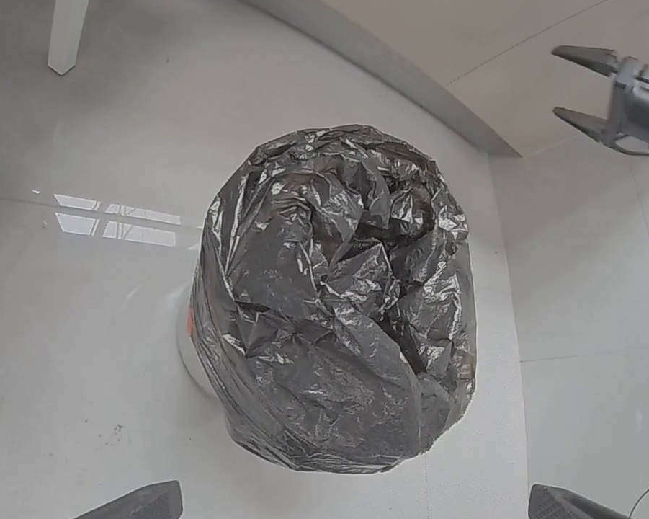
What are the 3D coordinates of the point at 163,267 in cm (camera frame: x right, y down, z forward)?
(-18.6, 0.6, 41.7)

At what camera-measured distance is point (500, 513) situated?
705mm

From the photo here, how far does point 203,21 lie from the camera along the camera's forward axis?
1.788 ft

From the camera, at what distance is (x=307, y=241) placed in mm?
209

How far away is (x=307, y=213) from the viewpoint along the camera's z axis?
0.216 metres

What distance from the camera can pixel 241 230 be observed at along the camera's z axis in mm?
214

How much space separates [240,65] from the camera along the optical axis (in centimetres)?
57.0

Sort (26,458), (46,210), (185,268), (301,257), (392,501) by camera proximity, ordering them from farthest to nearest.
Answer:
(392,501), (185,268), (46,210), (26,458), (301,257)

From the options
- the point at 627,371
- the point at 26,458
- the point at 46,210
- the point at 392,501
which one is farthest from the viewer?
the point at 627,371

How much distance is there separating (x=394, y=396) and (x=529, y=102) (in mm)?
871

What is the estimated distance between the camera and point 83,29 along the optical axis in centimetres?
41.5

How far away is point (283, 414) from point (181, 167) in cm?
37.3

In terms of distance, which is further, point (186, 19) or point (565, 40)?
point (565, 40)

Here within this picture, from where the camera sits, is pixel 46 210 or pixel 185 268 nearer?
pixel 46 210

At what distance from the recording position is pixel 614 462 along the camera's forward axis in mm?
660

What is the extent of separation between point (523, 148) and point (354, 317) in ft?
3.348

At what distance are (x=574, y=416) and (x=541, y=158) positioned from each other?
0.714 metres

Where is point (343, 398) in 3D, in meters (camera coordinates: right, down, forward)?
(0.011, 0.079, 0.202)

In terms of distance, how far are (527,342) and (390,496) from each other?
618mm

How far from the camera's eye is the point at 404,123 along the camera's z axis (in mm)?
840

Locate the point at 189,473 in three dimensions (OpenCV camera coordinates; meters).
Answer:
(-0.154, 0.234, 0.363)

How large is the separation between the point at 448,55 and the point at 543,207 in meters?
0.518

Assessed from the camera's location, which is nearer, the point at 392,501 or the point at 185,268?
the point at 185,268
